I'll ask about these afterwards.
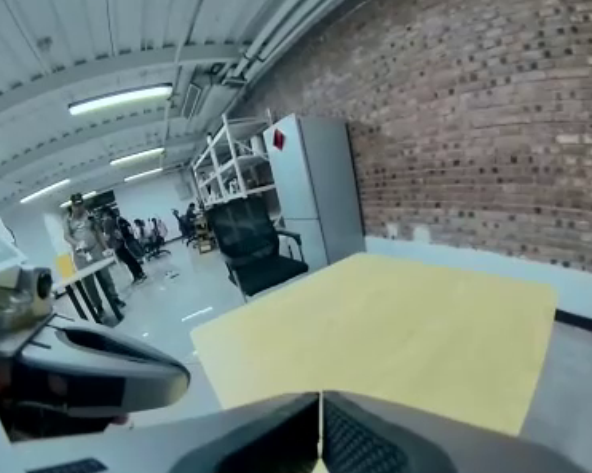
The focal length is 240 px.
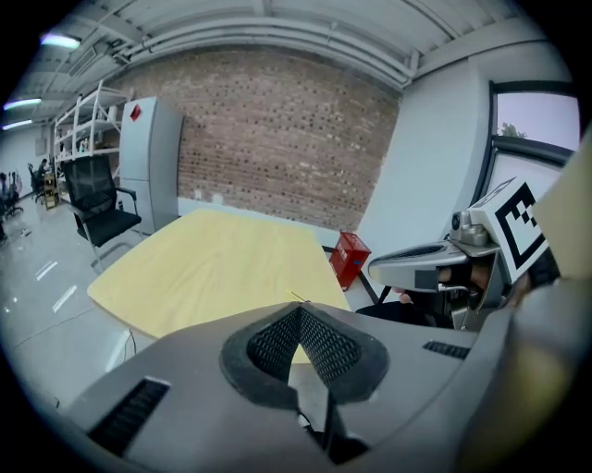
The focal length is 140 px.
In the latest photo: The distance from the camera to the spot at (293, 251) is 0.46 m.
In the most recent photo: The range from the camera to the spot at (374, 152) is 1.47 m.
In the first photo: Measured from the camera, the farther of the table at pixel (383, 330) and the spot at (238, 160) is the spot at (238, 160).
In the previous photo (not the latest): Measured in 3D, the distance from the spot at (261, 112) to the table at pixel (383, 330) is 3.48 m.
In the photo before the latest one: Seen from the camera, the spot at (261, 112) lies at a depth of 3.22 m.
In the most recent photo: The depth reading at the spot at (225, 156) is 1.41 m.
